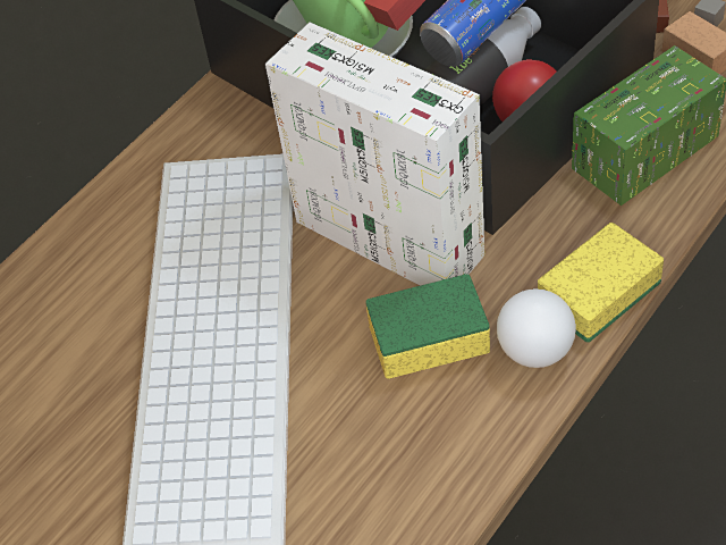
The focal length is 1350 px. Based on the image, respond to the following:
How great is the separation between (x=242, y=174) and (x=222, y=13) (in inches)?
6.46

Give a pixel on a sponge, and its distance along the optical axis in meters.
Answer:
(428, 326), 1.149 meters

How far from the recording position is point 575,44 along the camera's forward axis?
1.401 meters

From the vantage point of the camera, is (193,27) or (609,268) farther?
(193,27)

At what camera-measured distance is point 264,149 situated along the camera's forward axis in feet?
4.456

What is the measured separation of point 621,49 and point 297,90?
13.32 inches

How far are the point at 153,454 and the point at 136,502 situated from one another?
0.044 metres

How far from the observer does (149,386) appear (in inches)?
45.92

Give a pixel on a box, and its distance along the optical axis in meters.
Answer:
(648,124), 1.225 meters

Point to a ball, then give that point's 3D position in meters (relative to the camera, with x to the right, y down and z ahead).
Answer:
(535, 328), at (0.143, 0.046, 1.113)

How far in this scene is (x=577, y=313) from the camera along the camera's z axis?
3.784 ft

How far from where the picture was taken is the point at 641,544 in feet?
5.896

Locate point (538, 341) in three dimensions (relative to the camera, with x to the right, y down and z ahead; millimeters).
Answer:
(145, 57, 1114)

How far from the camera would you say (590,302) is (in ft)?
3.792

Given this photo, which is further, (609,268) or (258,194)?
(258,194)

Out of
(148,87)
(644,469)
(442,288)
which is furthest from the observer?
(148,87)

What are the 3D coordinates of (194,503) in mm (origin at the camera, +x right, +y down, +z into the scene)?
(-136, 187, 1088)

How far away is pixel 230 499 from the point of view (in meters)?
1.091

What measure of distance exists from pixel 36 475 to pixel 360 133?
15.66 inches

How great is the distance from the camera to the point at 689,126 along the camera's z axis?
1259 mm
